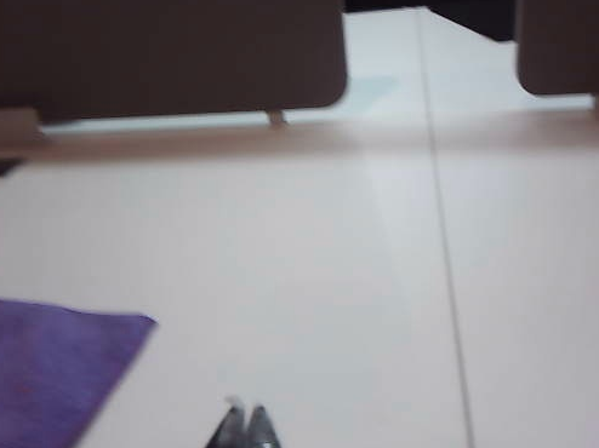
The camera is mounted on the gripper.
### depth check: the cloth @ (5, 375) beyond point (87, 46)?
no

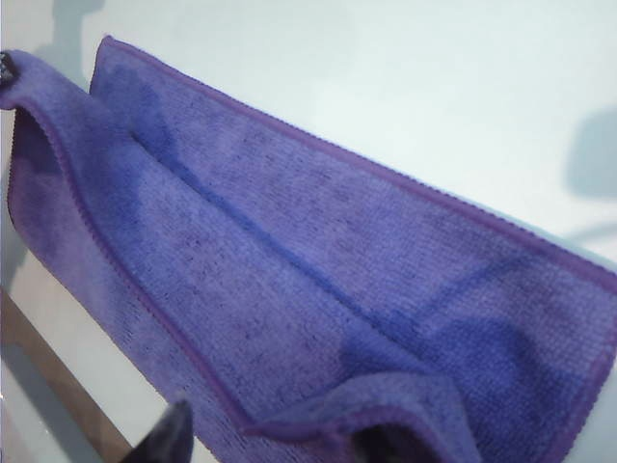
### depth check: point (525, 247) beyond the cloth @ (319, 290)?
no

